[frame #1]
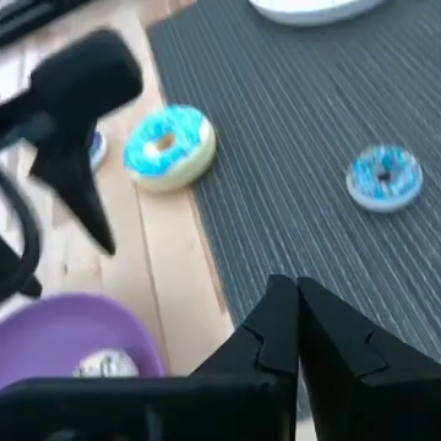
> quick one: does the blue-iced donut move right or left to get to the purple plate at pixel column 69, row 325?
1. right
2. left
2
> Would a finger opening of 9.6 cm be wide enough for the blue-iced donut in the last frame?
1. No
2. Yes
2
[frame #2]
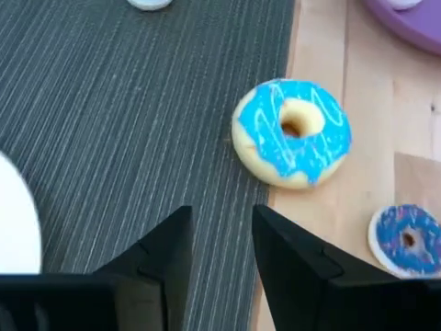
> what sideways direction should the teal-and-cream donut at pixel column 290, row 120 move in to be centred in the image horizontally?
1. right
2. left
2
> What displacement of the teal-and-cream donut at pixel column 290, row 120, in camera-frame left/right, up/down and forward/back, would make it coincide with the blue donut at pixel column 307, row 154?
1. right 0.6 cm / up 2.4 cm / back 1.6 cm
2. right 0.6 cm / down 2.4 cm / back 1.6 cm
2
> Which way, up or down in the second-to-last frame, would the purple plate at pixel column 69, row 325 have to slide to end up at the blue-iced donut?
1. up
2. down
1
